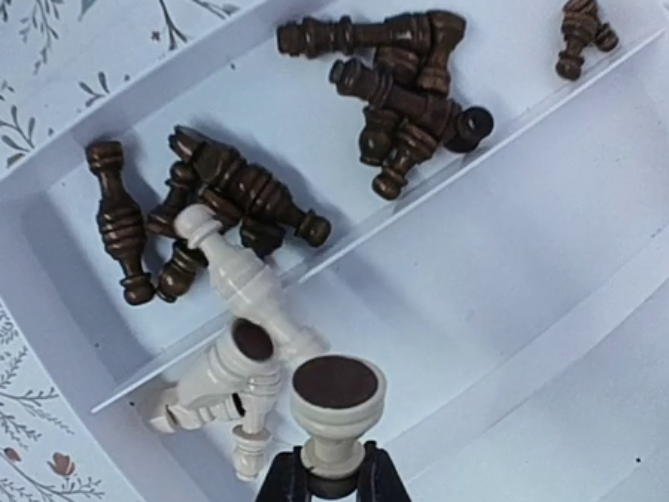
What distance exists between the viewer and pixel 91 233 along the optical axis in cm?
17.5

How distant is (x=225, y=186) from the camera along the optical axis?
0.545ft

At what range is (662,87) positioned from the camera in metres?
0.184

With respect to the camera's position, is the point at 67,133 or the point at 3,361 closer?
the point at 67,133

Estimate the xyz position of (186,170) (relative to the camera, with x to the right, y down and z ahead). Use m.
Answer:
(-0.050, -0.027, 0.167)

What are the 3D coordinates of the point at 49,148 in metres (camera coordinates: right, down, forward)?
(-0.091, -0.031, 0.142)

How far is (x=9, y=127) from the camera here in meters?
0.170

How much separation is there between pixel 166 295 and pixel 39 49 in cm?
11.2

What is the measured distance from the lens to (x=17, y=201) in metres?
0.160

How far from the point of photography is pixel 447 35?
0.557 feet

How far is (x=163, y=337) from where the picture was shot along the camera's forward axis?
179 millimetres

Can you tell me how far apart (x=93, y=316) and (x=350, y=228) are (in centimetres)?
10.3

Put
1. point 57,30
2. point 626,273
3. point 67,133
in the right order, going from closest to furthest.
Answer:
point 67,133 < point 57,30 < point 626,273

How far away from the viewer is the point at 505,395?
19.5 centimetres

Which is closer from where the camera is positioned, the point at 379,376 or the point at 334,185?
the point at 379,376

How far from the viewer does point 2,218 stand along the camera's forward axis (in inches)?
6.21

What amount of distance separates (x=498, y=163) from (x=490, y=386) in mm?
89

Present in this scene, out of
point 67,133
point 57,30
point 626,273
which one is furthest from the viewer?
point 626,273

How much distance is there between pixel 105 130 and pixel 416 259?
122 mm

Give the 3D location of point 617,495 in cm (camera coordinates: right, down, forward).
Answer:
(13.7, 12.2, 20.3)

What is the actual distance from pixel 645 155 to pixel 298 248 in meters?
0.158

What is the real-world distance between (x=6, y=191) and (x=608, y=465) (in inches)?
10.94

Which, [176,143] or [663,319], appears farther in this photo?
[663,319]
